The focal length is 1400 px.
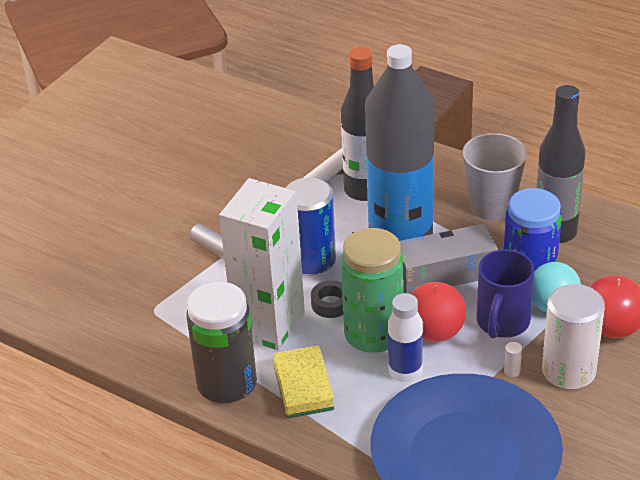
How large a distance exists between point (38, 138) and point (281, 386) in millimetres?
668

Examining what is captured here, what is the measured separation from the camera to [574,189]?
1851 mm

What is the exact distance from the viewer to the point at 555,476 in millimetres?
1584

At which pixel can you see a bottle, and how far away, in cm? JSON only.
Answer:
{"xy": [564, 160], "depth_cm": 181.5}

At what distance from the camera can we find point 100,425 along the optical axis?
9.647ft

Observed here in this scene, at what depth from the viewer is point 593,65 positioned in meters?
3.84

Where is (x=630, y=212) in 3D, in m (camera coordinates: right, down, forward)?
(0.432, -0.038, 1.949)

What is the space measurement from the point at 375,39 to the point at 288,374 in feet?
7.84

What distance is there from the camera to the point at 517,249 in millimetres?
1815

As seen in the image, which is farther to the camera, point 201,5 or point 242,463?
point 201,5

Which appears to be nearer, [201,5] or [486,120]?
[201,5]

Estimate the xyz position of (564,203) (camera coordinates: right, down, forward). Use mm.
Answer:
(325, -48, 1861)

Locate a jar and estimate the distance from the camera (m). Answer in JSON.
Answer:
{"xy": [221, 342], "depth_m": 1.639}

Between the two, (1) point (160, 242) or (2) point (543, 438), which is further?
(1) point (160, 242)

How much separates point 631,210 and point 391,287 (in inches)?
17.43

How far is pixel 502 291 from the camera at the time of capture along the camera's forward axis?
1726 millimetres

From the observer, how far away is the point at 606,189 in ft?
11.29

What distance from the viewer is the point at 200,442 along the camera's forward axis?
289.4cm
